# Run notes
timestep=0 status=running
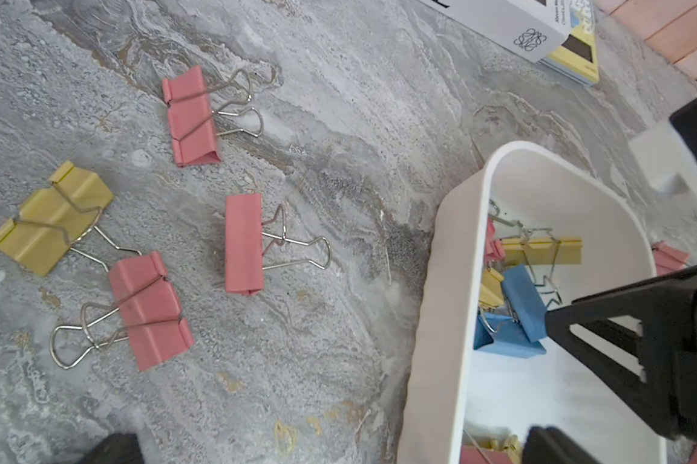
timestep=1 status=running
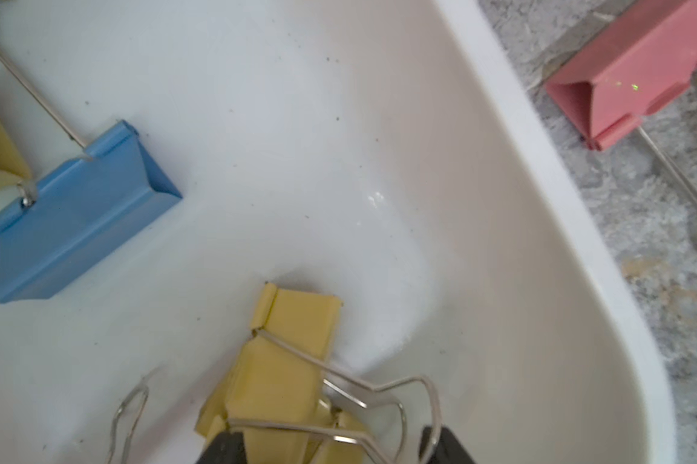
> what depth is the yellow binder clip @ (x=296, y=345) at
Approx. 10.8 centimeters
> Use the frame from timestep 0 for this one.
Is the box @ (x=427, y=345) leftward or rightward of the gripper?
Right
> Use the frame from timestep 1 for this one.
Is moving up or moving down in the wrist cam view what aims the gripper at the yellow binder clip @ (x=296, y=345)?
Up
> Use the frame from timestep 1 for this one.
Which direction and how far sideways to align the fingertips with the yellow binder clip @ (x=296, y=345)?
Left: 1.0 centimeters
